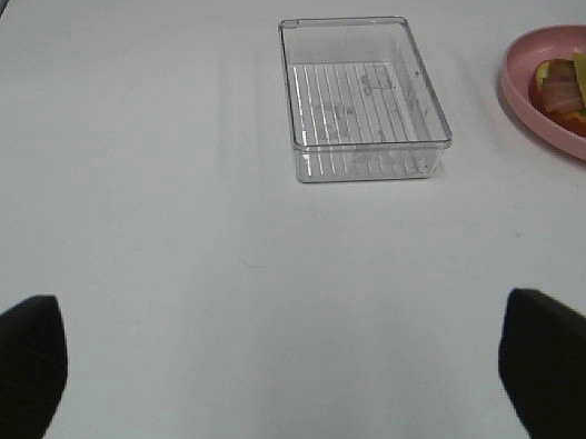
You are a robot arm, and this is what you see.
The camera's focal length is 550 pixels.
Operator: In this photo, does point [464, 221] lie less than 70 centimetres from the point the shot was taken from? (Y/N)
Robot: Y
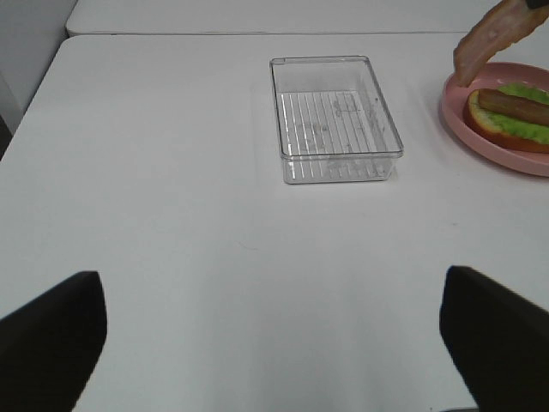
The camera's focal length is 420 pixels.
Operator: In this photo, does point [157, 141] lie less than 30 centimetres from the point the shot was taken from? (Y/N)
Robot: N
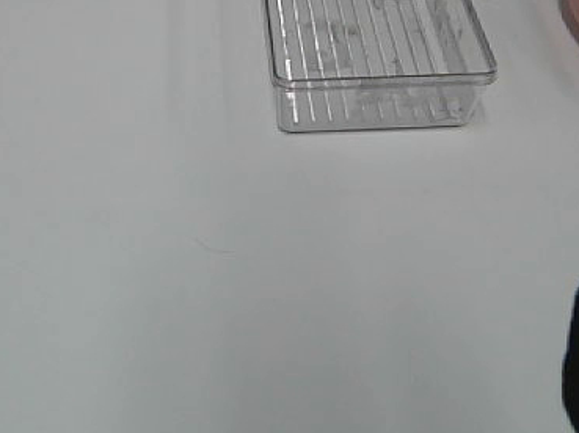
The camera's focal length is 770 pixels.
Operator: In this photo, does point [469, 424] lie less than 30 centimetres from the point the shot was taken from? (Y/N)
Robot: N
